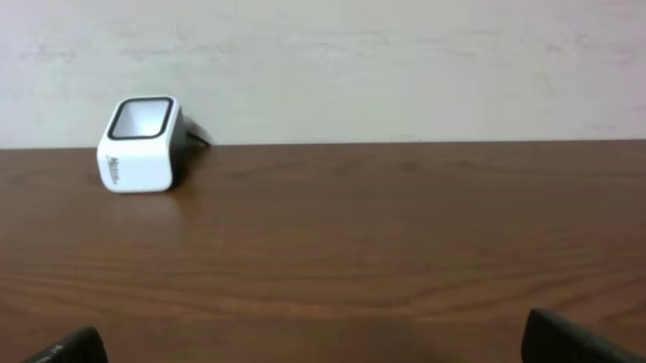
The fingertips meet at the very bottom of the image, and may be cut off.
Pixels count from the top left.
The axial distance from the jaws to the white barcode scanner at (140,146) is 39cm.
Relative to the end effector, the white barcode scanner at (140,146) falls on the left.
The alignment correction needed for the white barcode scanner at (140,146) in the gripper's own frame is 19cm to the left and 6cm down.
